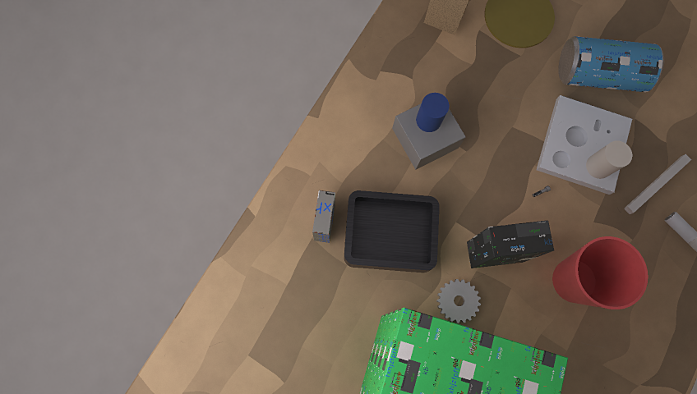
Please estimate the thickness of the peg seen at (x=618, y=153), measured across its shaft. 3.5 cm.
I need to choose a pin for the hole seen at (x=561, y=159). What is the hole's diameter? 2.5 cm.
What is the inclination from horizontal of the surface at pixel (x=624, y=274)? 83°.
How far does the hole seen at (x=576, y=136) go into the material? 1.0 cm.
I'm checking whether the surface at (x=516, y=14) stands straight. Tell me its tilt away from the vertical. 90°.
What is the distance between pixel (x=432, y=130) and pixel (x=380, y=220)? 13.7 cm.
